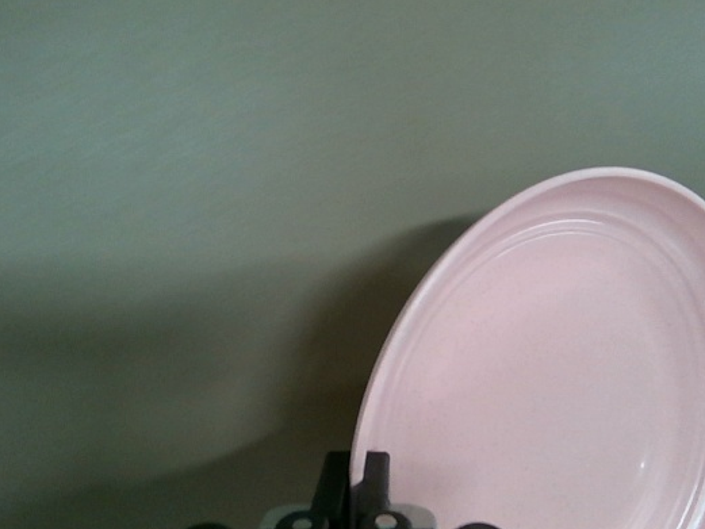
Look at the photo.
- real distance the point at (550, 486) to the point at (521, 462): 0.7 inches
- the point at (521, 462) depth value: 6.8 inches
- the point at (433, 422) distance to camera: 6.2 inches
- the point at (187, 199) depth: 7.1 inches
